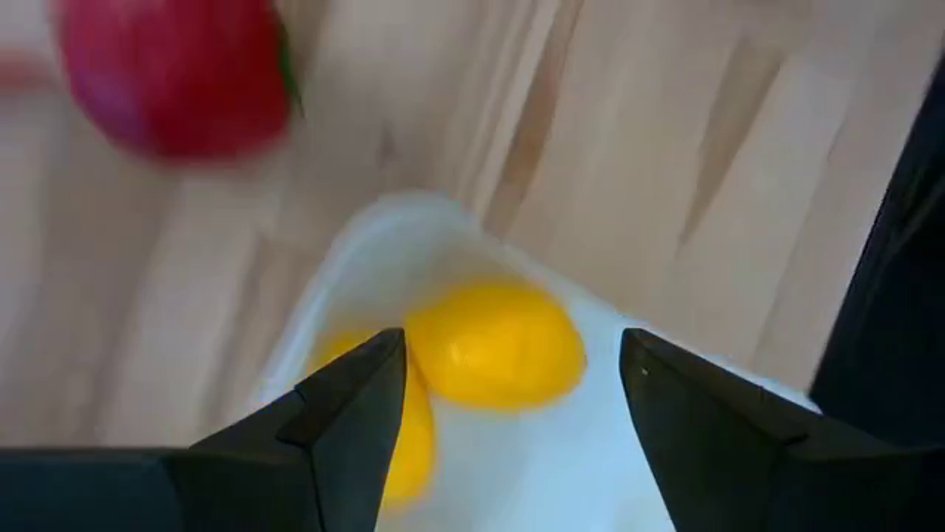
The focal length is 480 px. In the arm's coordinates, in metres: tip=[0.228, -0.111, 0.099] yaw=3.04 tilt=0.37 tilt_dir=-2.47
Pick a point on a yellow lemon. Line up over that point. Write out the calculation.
Yellow lemon: pixel (495, 348)
Where the gripper would land: (455, 306)
Gap right in the picture ≈ 0.012 m
Gap up in the picture ≈ -0.014 m
Picture right, in the arm's axes = (cos(yaw), sin(yaw)) = (cos(3.04), sin(3.04)) = (-0.995, 0.101)
Picture up, in the arm's axes = (-sin(yaw), cos(yaw)) = (-0.101, -0.995)
Move = gap right · picture right + gap up · picture up = 0.012 · (-0.995, 0.101) + (-0.014) · (-0.101, -0.995) = (-0.011, 0.015) m
New position = tip + move = (0.228, -0.111) + (-0.011, 0.015) = (0.217, -0.096) m
Length of the move = √((-0.011)² + 0.015²) = 0.019 m
Lined up already (within 0.02 m)? 0.019 < 0.02, so yes
